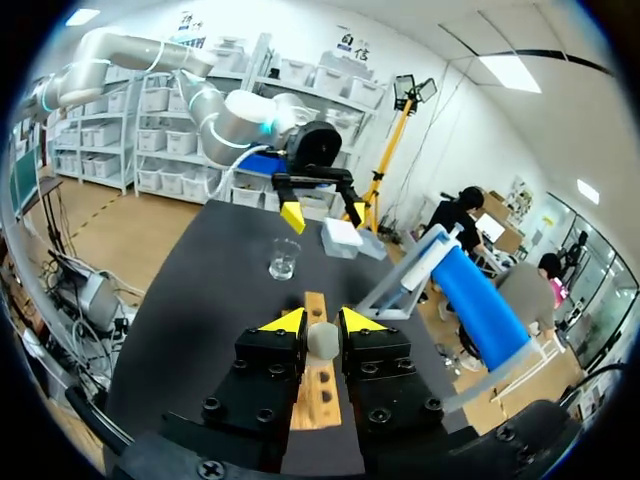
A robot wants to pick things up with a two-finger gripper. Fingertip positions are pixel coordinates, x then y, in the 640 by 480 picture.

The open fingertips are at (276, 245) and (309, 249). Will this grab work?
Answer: No

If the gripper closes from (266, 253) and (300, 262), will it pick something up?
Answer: Yes

